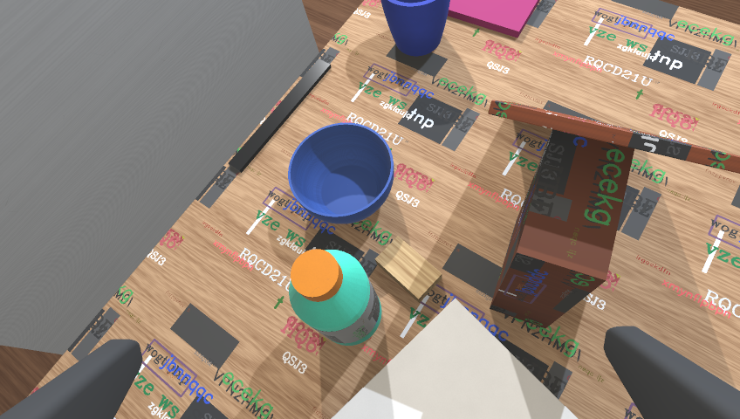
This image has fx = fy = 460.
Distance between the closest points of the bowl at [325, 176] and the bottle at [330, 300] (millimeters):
40
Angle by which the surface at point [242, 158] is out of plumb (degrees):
89
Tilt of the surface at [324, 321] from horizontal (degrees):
59
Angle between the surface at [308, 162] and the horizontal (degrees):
71
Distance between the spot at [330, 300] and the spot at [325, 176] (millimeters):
174
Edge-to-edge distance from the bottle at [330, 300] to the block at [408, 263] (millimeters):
18
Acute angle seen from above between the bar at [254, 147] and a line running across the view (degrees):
55
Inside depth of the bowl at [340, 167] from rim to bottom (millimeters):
43
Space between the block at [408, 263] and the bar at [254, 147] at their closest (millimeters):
170
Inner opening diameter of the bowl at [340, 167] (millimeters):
87
